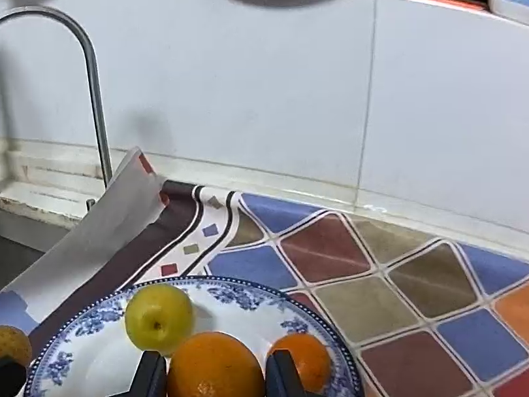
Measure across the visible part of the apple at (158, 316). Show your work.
Actual size ≈ 4.6 cm
Endpoints: (125, 309), (192, 325)
Size in the image = sqrt((192 - 125)^2 + (325 - 309)^2) = 69 px
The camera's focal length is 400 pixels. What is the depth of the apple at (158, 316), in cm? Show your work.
Depth = focal length * actual size / size in the image = 400 * 4.6 / 69 = 26.7 cm
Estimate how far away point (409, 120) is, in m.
0.31
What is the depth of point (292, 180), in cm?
39.1
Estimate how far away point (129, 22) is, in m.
0.37
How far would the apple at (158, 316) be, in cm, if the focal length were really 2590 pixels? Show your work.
Depth = focal length * actual size / size in the image = 2590 * 4.6 / 69 = 172.7 cm
